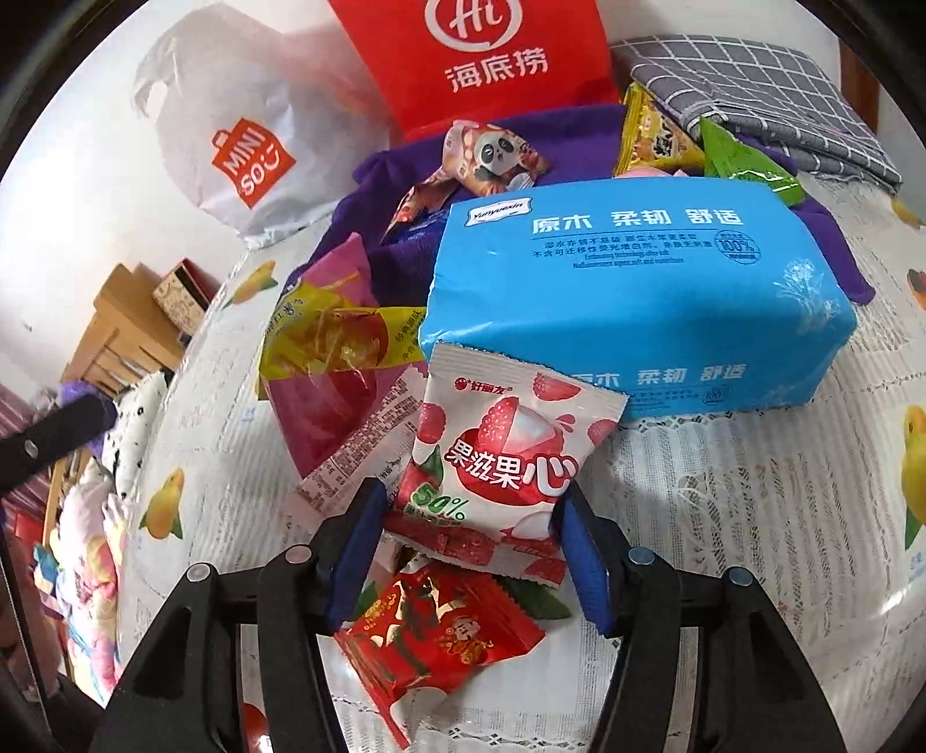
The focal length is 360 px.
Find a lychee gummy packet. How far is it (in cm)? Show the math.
Position in the image: (506, 430)
Edges: (472, 568), (533, 363)
Span in pixels = √((533 − 472)² + (568 − 363)²) = 214 px
Real span ≈ 6.5 cm
Distance = focal length × real span ÷ span in pixels = 360 × 6.5 ÷ 214 = 10.9 cm
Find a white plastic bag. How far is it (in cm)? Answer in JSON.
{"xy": [261, 134], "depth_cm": 24.4}
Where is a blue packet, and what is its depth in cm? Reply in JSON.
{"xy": [680, 293], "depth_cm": 8.5}
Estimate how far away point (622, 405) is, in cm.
10.6
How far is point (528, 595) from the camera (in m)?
0.109
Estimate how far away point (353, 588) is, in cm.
7.6
